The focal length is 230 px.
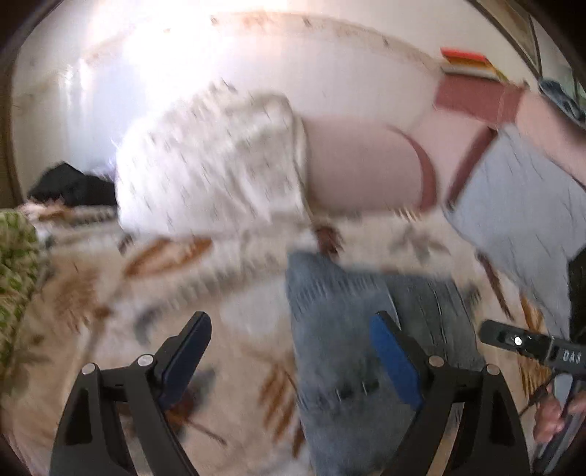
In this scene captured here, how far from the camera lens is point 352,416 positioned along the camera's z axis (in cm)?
13.1

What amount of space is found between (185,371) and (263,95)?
0.49 metres

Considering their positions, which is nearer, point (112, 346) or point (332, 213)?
point (112, 346)

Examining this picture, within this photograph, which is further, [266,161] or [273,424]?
[266,161]

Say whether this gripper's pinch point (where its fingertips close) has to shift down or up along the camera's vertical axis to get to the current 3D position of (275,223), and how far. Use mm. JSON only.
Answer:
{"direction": "up", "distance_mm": 83}

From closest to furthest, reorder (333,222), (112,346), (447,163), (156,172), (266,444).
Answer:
(266,444) → (112,346) → (156,172) → (333,222) → (447,163)

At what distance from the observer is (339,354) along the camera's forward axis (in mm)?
166

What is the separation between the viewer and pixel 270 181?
371 millimetres

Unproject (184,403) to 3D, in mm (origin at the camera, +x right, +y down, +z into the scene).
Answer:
(-100, 144, 160)

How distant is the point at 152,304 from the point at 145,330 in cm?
4.1

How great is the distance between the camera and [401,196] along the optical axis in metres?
0.52

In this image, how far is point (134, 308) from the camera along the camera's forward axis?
0.23m

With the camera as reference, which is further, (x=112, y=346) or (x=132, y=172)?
(x=132, y=172)

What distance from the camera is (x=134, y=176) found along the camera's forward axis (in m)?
0.33

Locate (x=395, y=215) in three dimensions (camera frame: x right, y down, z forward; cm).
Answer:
(26.8, -9.0, 51.8)

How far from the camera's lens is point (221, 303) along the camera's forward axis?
0.871ft

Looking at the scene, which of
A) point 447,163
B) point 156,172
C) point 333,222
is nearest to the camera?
point 156,172

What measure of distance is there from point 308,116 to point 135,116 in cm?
56.1

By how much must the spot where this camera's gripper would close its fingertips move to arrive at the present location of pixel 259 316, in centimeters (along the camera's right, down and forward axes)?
(-3.6, 4.3, 12.8)

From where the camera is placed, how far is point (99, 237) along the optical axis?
0.33m

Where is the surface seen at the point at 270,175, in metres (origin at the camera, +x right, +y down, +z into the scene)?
(-0.033, -0.132, 0.375)

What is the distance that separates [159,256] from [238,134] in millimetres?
258

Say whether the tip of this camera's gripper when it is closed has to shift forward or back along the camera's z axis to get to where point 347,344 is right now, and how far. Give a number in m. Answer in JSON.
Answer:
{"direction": "forward", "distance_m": 0.041}

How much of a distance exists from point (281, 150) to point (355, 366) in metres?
0.39

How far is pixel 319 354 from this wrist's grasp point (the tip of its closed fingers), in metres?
0.07

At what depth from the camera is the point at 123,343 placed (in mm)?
194

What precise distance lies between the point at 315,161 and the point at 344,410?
44.7 cm
